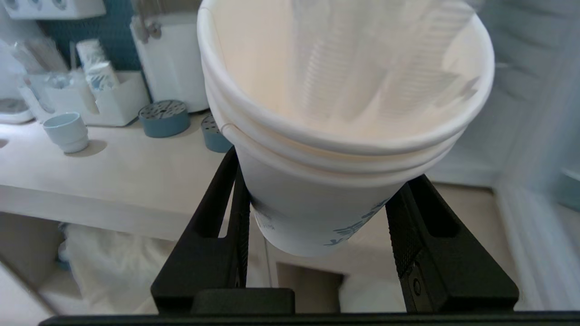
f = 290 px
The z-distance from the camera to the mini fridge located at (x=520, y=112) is 46 cm.
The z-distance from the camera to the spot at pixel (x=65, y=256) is 99 cm.
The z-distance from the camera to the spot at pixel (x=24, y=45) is 78 cm.
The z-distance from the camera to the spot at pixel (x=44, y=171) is 64 cm.
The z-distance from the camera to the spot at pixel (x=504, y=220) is 45 cm.
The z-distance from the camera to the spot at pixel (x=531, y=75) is 44 cm.
